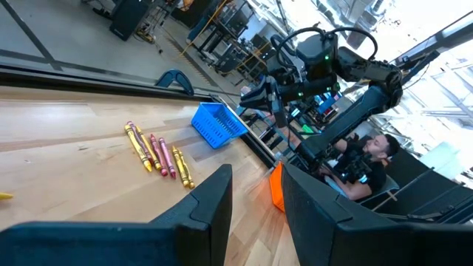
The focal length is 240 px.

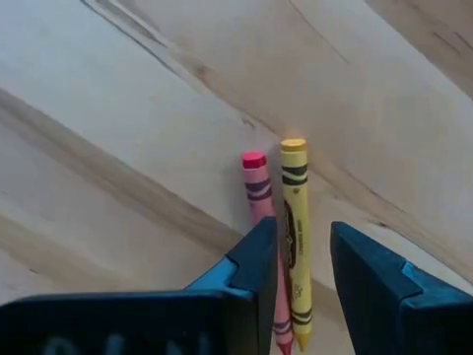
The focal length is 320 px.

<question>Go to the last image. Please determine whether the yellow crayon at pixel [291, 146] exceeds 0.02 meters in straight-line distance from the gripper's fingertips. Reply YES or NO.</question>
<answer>YES</answer>
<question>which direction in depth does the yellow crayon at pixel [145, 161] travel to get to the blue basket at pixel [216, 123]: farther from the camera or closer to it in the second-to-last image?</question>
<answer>farther</answer>
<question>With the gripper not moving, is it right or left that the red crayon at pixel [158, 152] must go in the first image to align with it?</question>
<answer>right</answer>
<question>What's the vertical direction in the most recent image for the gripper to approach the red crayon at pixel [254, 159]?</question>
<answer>up</answer>
